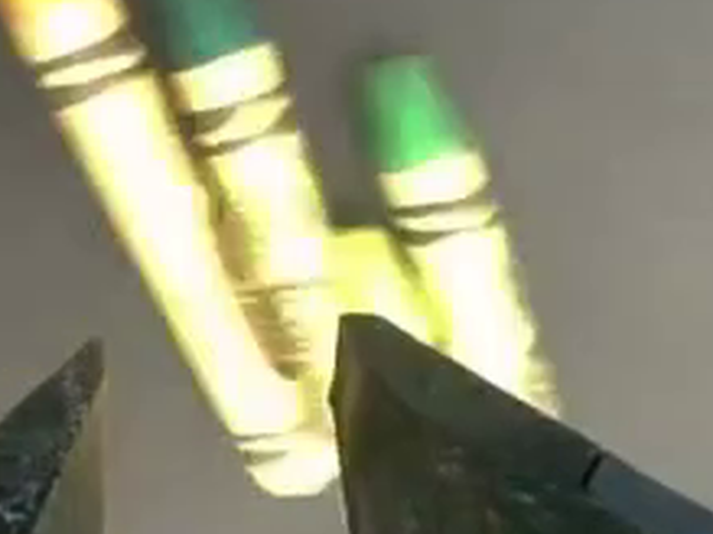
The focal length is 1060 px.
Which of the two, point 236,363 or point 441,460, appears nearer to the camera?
point 441,460

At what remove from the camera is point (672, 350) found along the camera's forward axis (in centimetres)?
18.7

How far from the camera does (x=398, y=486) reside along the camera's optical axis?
9.6 centimetres

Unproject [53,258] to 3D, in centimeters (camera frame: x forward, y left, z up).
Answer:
(14.2, 4.2, 0.1)

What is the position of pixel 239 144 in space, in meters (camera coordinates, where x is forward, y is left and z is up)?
(0.138, 0.015, 0.016)

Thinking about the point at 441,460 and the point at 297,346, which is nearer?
the point at 441,460

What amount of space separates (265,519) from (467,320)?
4.9 cm

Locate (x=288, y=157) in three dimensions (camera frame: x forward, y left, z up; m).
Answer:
(0.143, 0.010, 0.015)

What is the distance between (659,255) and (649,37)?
3.6 centimetres

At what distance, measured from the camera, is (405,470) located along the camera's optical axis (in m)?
0.094

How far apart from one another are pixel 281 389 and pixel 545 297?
4.5 cm

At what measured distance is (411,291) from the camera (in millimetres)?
156

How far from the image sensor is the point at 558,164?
162mm

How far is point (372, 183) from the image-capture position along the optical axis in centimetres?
15.3

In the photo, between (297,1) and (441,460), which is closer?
(441,460)

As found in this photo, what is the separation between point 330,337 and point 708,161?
0.205 feet

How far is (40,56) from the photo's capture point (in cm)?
12.6

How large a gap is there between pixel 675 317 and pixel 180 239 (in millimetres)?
85

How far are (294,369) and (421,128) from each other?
1.50 inches

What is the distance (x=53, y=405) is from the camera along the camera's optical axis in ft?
0.293

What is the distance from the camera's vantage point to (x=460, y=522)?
84mm
